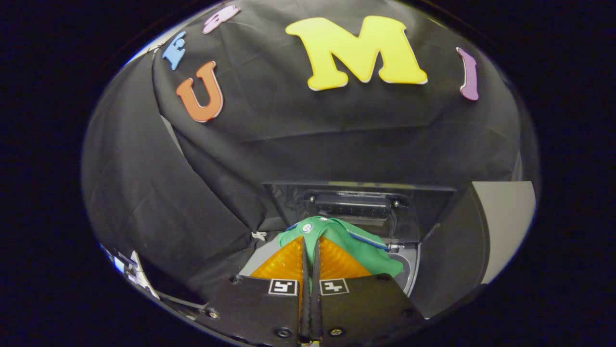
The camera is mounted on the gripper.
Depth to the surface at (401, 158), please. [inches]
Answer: 19.8 inches
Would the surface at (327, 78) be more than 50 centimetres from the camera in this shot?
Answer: no
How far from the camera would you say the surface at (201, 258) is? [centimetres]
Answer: 75.2 centimetres
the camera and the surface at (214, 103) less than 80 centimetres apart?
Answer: yes
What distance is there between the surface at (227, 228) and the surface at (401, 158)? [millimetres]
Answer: 1126 millimetres
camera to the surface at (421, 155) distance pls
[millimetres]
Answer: 470 millimetres
